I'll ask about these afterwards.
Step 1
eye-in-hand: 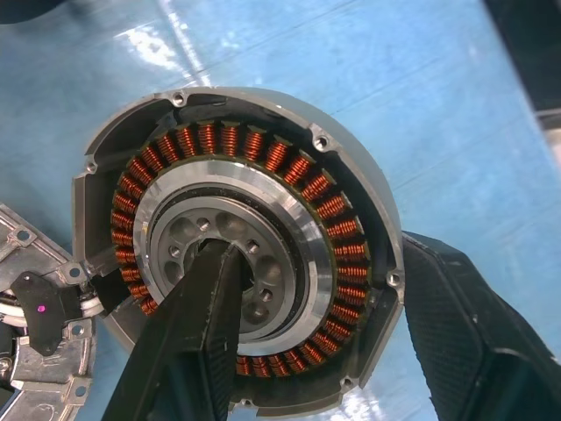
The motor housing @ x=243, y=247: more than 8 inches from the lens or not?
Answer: no
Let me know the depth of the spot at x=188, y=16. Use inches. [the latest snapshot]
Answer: ~5.2 inches
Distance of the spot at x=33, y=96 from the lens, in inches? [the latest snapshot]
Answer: ~4.9 inches
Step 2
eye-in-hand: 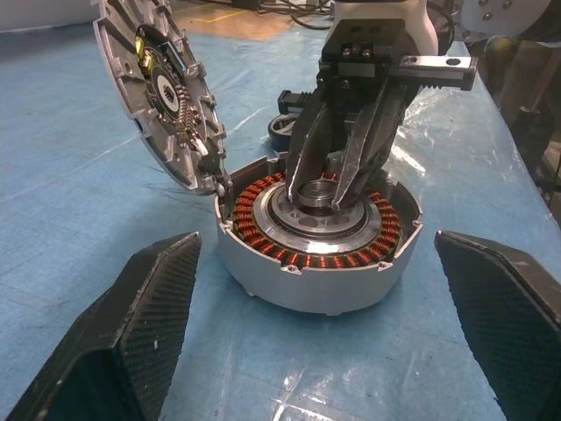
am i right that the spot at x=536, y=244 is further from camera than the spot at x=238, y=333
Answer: yes
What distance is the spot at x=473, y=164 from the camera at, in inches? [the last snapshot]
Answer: ~10.6 inches
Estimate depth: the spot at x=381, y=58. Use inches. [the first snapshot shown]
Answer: ~5.8 inches
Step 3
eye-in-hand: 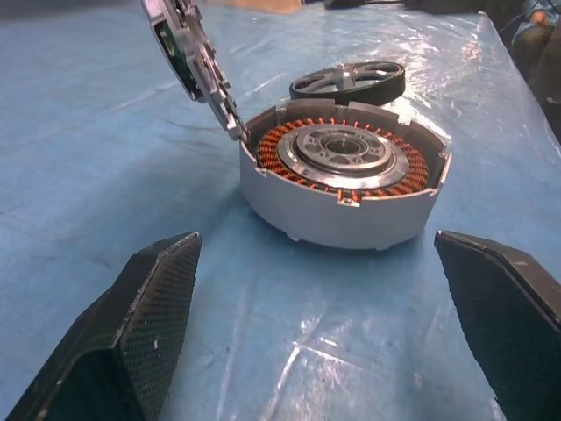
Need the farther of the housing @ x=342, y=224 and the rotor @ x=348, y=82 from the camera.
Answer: the rotor
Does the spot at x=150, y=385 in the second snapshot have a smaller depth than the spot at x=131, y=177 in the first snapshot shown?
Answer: yes
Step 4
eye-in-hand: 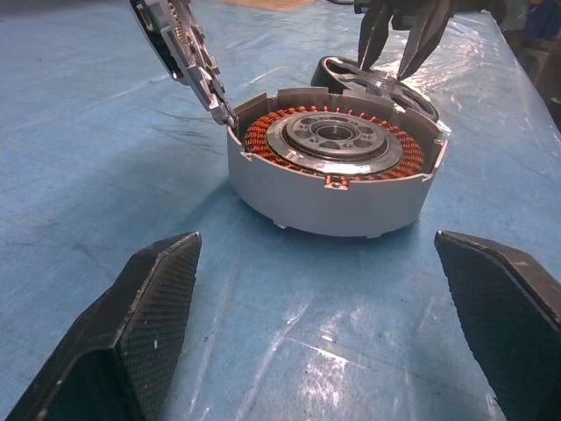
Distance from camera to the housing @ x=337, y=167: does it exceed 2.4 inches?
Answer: yes
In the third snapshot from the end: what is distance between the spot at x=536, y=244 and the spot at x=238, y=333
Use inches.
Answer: ~6.9 inches
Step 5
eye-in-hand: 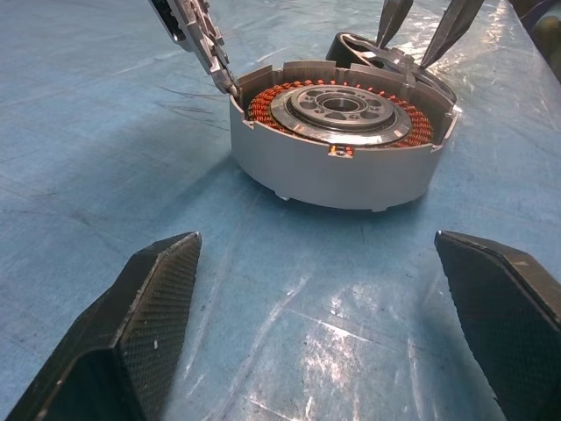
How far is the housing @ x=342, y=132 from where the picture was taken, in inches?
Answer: ~5.1 inches
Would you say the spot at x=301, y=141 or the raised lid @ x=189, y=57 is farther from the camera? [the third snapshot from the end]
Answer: the spot at x=301, y=141
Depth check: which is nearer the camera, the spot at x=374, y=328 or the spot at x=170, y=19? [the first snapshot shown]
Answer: the spot at x=374, y=328
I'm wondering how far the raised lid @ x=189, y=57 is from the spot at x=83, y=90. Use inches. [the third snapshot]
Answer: ~8.6 inches
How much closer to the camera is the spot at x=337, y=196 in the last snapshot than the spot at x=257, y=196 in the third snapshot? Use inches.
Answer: 0.8 inches
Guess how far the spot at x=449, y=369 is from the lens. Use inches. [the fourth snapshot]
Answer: ~4.0 inches
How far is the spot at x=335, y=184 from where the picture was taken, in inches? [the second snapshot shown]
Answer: ~6.4 inches
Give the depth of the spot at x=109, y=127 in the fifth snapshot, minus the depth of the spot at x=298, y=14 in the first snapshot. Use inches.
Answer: 1.5 inches
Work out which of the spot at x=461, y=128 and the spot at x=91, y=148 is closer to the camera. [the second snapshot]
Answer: the spot at x=91, y=148
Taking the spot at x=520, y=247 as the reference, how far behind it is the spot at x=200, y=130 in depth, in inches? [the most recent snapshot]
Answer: ~2.1 inches
